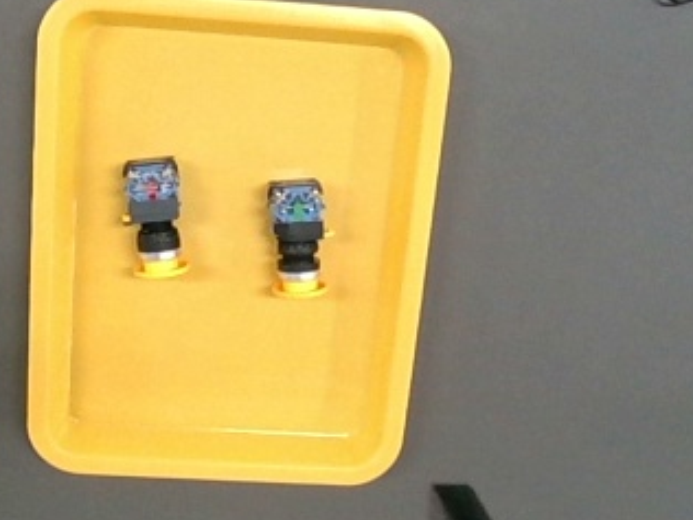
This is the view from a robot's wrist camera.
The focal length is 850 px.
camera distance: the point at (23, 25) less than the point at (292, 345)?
Yes.
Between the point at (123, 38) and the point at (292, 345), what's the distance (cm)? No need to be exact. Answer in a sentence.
The real-world distance between the point at (123, 38) and the point at (292, 345) is approximately 25 centimetres.
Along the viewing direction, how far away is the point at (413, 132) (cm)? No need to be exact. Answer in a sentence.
Relative to the camera, the point at (413, 132) sits at a depth of 58 centimetres.
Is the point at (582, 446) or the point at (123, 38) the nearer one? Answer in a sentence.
Between the point at (123, 38) and the point at (582, 446), the nearer to the camera turns out to be the point at (123, 38).
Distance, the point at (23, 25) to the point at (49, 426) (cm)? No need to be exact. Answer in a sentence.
Measured in 3D, the distance from the point at (23, 25) to the point at (49, 426) is 28 centimetres.
